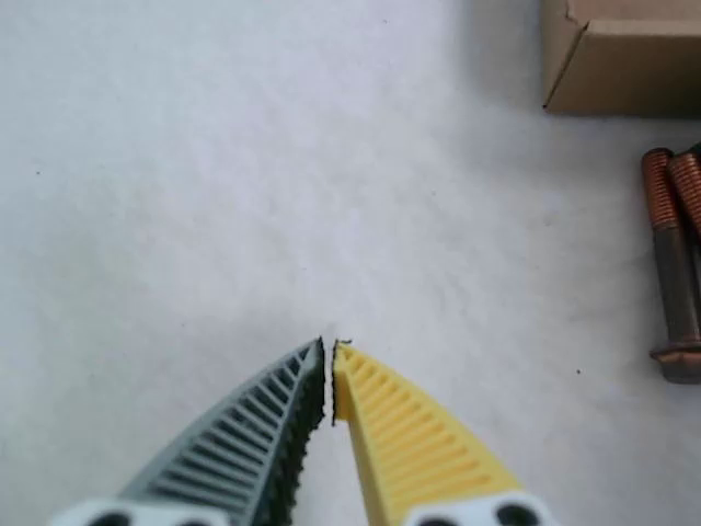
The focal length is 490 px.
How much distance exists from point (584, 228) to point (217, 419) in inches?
5.54

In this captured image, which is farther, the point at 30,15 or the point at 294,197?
the point at 30,15

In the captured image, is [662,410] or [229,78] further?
[229,78]

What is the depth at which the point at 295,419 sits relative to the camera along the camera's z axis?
10.4 cm

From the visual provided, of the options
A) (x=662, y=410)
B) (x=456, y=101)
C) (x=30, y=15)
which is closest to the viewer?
(x=662, y=410)

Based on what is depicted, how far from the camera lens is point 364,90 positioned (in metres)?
0.215

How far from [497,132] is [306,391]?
134 millimetres

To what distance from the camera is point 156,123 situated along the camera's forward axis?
0.234 meters

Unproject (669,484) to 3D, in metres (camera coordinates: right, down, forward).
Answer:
(0.094, 0.065, 0.145)

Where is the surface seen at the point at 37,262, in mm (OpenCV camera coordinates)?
(-139, 0, 222)

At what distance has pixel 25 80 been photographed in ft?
0.867

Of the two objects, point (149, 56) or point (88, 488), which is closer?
point (88, 488)

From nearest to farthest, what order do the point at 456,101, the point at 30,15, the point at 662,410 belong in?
the point at 662,410
the point at 456,101
the point at 30,15

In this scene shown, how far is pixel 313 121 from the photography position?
0.216 meters

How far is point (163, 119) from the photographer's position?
0.767ft

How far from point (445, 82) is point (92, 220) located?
0.166 metres

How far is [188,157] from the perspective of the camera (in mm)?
223

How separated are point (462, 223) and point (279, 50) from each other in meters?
0.122

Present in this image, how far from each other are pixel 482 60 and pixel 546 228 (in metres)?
0.079

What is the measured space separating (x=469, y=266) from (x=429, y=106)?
0.235 ft

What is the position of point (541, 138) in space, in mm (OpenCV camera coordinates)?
(74, -48, 191)

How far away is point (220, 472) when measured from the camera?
0.086 meters

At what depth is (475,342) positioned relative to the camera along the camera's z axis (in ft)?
0.560
